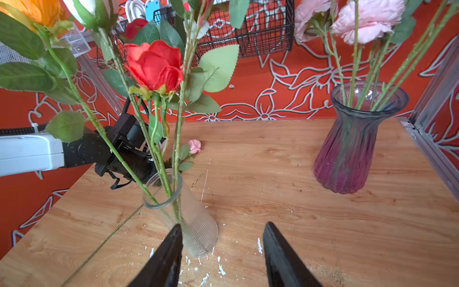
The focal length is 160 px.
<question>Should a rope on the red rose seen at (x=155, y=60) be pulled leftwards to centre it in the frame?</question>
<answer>No</answer>
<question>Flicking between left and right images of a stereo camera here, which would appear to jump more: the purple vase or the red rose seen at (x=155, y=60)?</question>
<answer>The red rose</answer>
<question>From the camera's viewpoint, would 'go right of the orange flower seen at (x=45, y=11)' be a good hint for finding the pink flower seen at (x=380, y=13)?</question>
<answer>Yes</answer>
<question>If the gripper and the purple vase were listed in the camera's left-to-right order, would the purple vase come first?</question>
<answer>No</answer>
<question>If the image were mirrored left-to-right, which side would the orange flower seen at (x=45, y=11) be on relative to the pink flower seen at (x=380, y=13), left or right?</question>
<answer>Right</answer>
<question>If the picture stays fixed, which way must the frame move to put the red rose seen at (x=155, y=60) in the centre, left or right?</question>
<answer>Left</answer>
